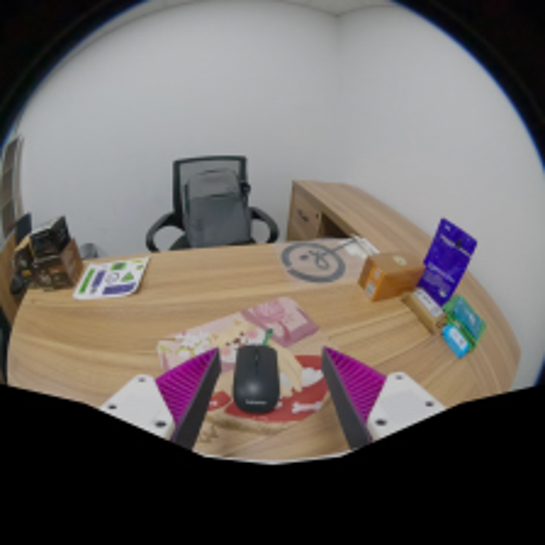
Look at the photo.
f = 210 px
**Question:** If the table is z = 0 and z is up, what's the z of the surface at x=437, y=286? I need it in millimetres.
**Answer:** 43 mm

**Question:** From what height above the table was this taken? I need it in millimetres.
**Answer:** 282 mm

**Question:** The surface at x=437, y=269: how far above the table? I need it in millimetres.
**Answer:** 78 mm

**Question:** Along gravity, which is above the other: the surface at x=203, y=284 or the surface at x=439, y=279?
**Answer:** the surface at x=439, y=279

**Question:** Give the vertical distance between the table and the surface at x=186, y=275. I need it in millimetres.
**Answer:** 0 mm

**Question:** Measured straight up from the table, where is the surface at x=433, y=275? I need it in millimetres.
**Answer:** 59 mm

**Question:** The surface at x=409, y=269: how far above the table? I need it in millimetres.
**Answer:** 76 mm

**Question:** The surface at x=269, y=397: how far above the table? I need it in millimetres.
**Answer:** 32 mm

